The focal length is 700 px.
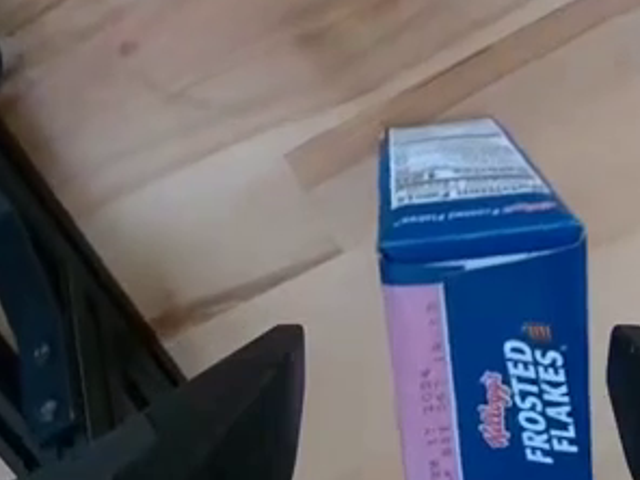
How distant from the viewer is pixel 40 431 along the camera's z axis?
0.239 m

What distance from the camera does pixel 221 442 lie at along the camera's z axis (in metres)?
0.072

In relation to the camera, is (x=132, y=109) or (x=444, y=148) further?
(x=132, y=109)

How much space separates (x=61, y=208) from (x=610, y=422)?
0.242 meters

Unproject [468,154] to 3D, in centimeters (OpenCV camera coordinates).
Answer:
(4.2, -2.4, 19.4)

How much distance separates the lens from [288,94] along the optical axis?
0.834ft

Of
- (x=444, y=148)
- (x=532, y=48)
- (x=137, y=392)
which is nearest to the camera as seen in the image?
(x=444, y=148)

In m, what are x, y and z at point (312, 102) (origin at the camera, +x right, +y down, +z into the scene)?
(-0.002, -0.050, 0.254)

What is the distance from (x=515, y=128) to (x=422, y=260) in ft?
0.425

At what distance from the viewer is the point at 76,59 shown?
0.844 feet

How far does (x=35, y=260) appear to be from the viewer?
0.841ft

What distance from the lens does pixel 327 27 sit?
0.244 metres

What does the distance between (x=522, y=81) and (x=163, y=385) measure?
18.4cm

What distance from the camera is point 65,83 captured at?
0.856 ft

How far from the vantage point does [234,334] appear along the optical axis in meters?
0.293

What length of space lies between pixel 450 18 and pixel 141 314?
6.59 inches

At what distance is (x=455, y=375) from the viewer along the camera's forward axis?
0.147 meters

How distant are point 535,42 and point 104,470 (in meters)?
0.217

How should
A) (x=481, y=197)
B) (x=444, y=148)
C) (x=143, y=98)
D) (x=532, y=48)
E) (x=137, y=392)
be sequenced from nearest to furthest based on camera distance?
(x=481, y=197), (x=444, y=148), (x=532, y=48), (x=143, y=98), (x=137, y=392)

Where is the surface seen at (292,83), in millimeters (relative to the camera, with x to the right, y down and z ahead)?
(-9, -56, 253)

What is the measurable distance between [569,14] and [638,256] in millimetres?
98

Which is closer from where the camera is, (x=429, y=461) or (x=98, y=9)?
(x=429, y=461)

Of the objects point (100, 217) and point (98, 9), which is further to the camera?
point (100, 217)
